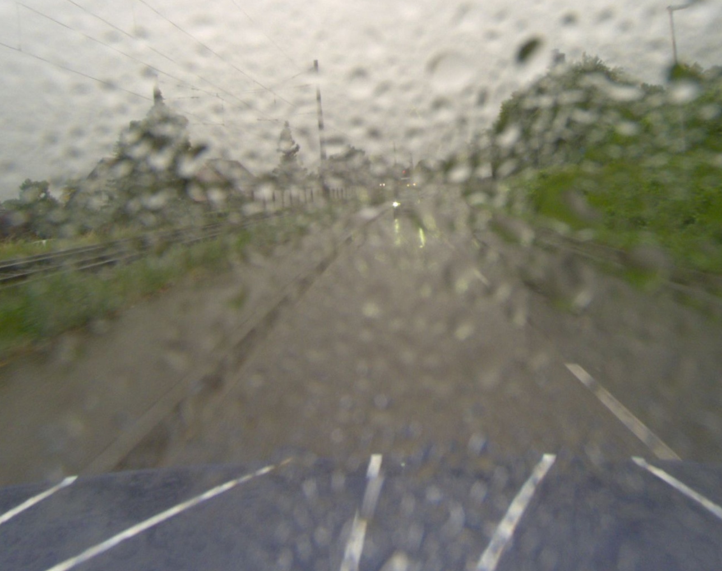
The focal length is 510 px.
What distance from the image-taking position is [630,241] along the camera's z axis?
34.6 feet

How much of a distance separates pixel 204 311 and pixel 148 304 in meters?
1.09

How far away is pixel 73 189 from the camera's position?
4152cm

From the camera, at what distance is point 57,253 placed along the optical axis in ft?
61.0

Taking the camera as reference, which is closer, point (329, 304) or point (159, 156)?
point (329, 304)

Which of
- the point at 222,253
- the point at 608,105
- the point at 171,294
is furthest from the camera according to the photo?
the point at 608,105

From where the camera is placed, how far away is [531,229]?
58.2ft

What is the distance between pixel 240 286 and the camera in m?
9.02

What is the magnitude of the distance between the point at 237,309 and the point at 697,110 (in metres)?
21.3

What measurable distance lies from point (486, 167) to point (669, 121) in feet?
114

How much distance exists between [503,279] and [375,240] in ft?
26.9

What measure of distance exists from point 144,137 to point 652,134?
1144 inches

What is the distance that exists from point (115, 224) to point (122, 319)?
127ft

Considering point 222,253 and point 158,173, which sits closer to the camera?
point 222,253

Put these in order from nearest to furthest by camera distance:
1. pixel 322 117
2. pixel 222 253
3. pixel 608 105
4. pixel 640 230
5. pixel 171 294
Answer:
pixel 171 294 < pixel 222 253 < pixel 640 230 < pixel 322 117 < pixel 608 105

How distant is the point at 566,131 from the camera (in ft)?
157

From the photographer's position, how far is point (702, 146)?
737 inches

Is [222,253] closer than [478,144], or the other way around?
[222,253]

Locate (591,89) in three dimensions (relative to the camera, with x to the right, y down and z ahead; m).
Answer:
(20.66, -17.50, 42.86)

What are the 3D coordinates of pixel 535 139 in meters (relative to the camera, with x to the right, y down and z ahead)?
(19.63, -16.37, 54.84)

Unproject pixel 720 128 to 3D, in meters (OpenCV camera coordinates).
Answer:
(13.02, -5.63, 17.34)

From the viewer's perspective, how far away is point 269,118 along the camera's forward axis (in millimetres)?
27229

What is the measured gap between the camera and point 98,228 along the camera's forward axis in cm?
4251
